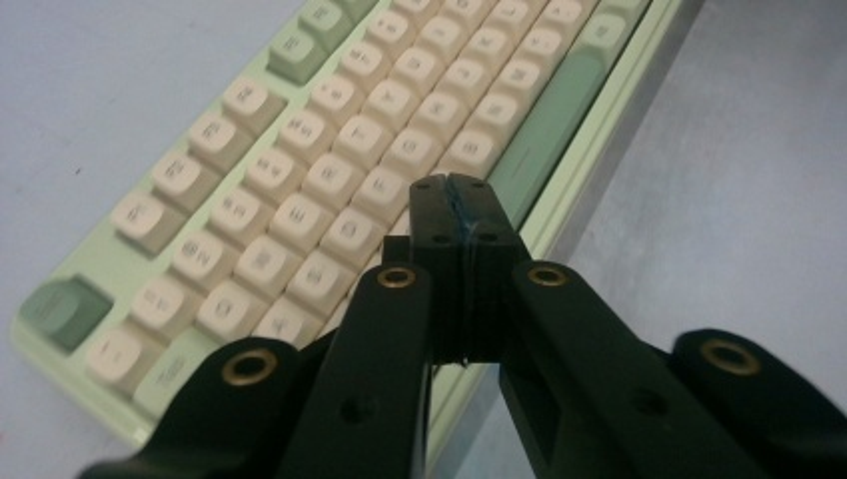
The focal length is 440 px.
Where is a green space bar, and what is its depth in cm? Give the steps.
Location: (530, 156)
Edges: (524, 120), (566, 145)
Apparent size = √((566 − 524)² + (145 − 120)²) = 49 px
Physical size ≈ 1.7 cm
Depth = focal length × physical size ÷ apparent size = 440 × 1.7 ÷ 49 = 15.3 cm
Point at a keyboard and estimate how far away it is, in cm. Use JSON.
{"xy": [396, 90], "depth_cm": 16.5}
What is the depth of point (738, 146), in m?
0.18
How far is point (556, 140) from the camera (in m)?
0.15
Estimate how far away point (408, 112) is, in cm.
16.4
